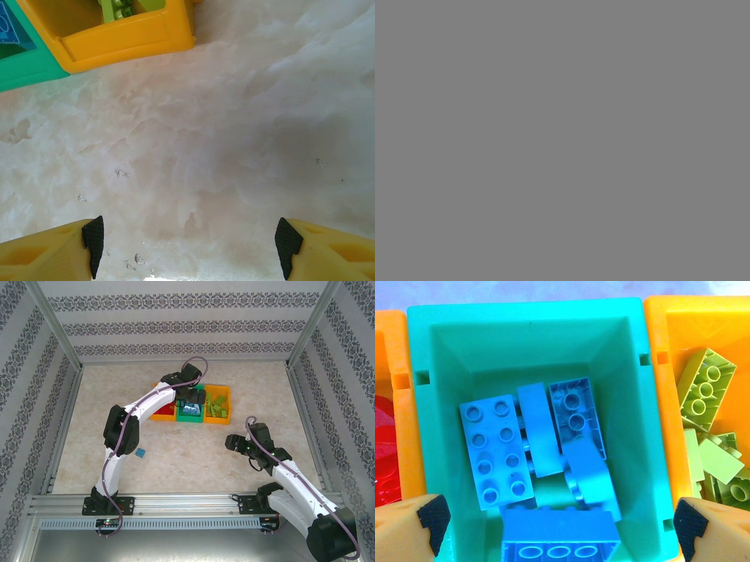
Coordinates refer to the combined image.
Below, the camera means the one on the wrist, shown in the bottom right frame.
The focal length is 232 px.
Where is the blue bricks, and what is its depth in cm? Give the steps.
Position in the image: (495, 451)
Edges: (485, 399), (507, 503)
Size in the image = √((507 - 485)² + (503 - 399)²) = 106 px
Actual size ≈ 6.2 cm
Distance from the camera = focal length · actual size / size in the image = 232 · 6.2 / 106 = 13.6 cm
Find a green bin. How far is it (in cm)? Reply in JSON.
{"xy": [527, 310], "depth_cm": 11.6}
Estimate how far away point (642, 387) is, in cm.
12.3
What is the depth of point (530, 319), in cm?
11.7
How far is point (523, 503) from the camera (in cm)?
14.0
